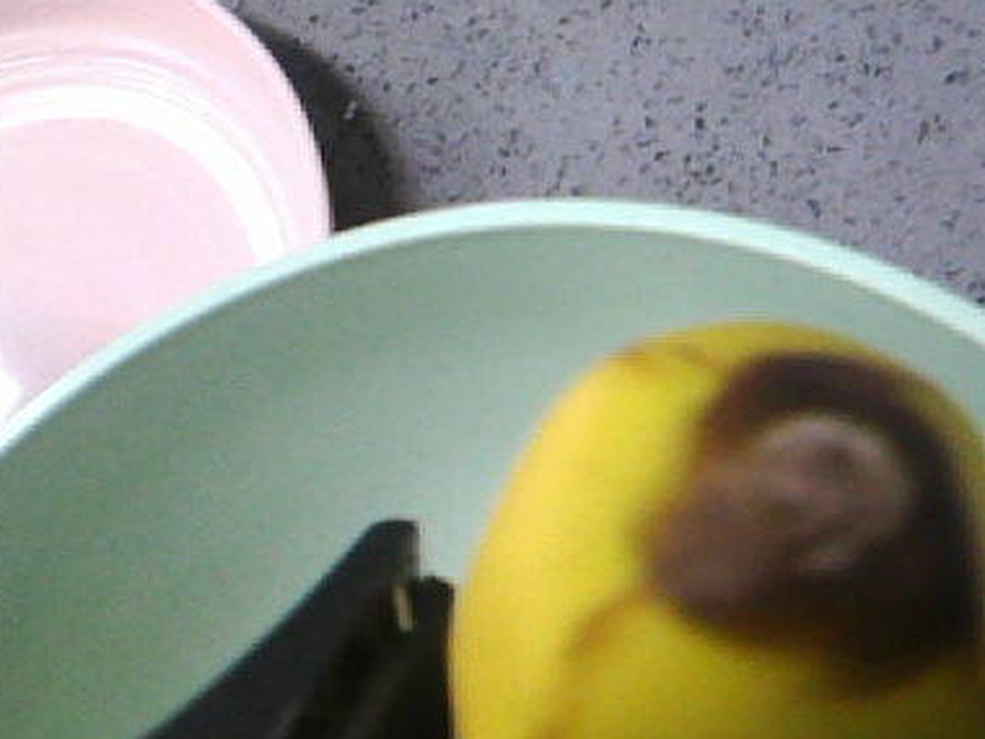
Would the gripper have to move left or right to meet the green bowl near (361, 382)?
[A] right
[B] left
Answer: B
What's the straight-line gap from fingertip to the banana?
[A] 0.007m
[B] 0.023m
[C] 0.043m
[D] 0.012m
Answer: C
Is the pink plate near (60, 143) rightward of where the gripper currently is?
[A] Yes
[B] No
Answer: B
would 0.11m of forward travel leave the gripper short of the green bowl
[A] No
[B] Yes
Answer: A
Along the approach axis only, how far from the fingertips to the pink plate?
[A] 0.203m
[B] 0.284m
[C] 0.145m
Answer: A
